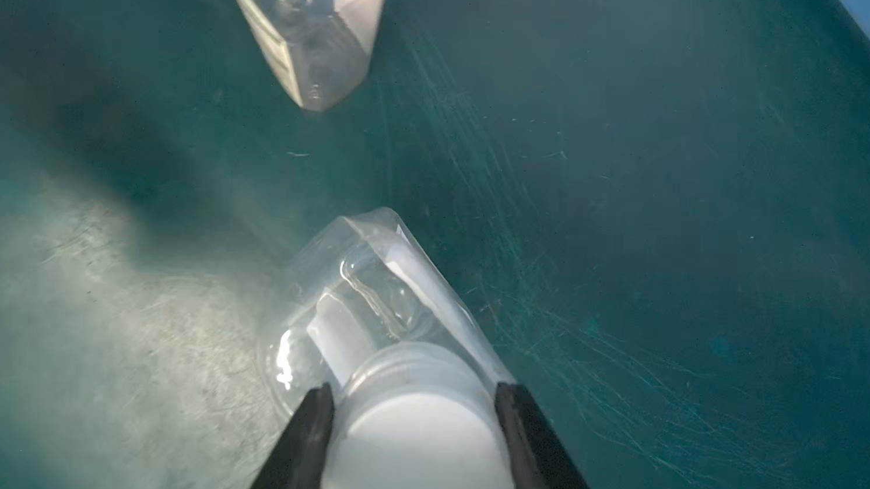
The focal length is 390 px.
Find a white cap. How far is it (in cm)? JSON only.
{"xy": [418, 484], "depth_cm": 7.7}
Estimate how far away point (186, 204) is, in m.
0.263
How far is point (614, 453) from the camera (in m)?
0.305
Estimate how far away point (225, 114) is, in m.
0.271
